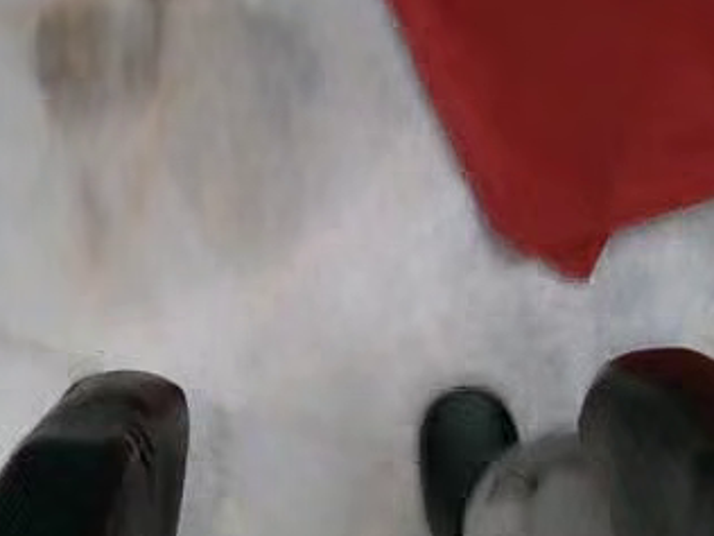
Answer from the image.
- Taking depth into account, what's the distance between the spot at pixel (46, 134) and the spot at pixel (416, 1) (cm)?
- ~26.6 cm
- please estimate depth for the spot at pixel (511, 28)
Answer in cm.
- ~55.3 cm
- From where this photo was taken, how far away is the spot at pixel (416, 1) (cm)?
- ~60.7 cm
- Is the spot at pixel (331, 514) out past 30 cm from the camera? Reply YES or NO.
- YES
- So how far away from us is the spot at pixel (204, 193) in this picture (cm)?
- ~63.1 cm
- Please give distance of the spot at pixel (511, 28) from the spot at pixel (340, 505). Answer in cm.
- ~32.4 cm
